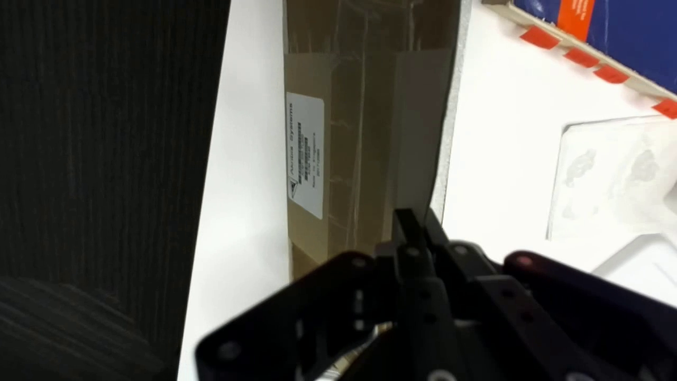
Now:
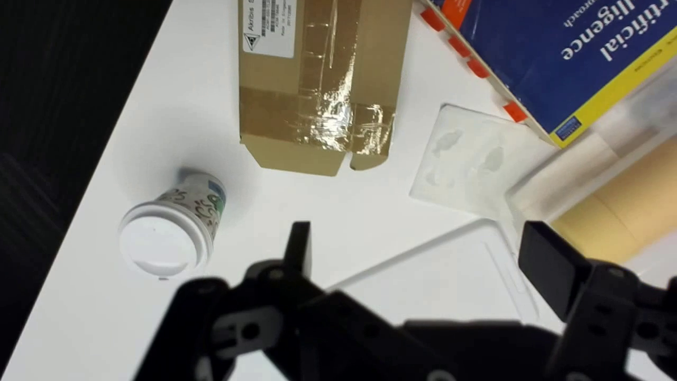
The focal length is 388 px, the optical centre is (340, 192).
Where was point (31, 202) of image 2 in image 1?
[105, 320]
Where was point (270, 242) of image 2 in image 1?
hidden
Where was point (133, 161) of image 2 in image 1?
[221, 309]
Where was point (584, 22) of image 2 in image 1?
out of view
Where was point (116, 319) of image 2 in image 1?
out of view
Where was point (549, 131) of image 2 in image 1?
out of view
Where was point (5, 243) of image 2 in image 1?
[94, 366]
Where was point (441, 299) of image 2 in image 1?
hidden
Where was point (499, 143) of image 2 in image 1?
[645, 145]
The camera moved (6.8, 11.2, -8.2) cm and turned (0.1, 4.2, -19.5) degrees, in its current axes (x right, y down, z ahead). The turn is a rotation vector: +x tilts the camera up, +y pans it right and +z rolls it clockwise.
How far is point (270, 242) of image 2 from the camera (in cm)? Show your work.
Same point in image 1: hidden, so can't triangulate
Depth ≈ 54.1 cm
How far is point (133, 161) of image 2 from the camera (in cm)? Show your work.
Same point in image 1: (221, 309)
Lens distortion: small
With the camera's turn undone = (221, 309) rotated by (-0.1, -4.2, 19.5) degrees = (156, 260)
Parallax in y = 260 - 161 = 99 px
Pixels from centre = 260 - 192 = 68 px
Depth = (focal length · move down - pixels from centre · move ahead) / parallax = (388 · 11.2 - 68 · (-8.2)) / 99 = (4345.6 - (-557.6)) / 99 = 4903.2 / 99 = 49.5 cm
